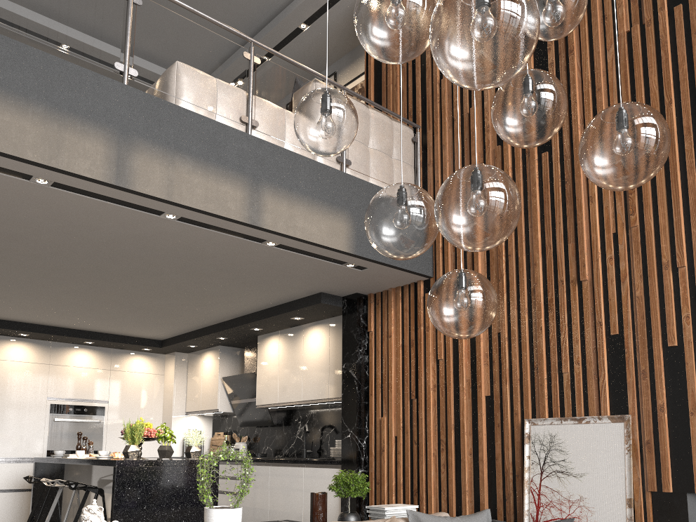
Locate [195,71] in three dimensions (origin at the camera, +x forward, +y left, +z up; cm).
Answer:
(407, 95, 116)

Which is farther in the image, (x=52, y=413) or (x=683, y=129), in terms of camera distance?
(x=52, y=413)

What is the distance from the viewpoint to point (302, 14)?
692cm

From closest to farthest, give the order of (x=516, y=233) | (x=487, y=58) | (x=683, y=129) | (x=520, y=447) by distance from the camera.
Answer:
(x=487, y=58) → (x=683, y=129) → (x=520, y=447) → (x=516, y=233)

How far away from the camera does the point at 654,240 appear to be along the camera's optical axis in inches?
150

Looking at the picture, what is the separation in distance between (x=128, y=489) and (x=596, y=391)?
3.50 metres

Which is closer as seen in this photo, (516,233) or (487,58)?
(487,58)

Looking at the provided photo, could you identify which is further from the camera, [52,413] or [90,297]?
[52,413]

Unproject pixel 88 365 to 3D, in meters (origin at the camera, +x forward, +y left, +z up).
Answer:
(7.65, 3.28, -1.31)

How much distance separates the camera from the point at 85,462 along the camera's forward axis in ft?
16.5

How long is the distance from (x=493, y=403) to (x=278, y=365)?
289cm

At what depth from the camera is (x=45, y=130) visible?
326cm

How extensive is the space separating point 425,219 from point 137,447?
386cm

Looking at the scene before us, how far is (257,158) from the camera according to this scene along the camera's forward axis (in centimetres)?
414

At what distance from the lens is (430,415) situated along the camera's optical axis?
476cm

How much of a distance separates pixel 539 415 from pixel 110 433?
5.71 meters

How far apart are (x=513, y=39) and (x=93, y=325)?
662cm

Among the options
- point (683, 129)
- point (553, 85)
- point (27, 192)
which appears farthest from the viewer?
point (683, 129)

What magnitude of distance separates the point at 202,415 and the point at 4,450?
2.40 meters

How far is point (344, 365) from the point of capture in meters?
5.48

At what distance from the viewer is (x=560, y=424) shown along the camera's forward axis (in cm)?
390

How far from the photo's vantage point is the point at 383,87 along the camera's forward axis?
6.08 m

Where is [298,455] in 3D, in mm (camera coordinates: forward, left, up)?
(6692, 560, -2184)
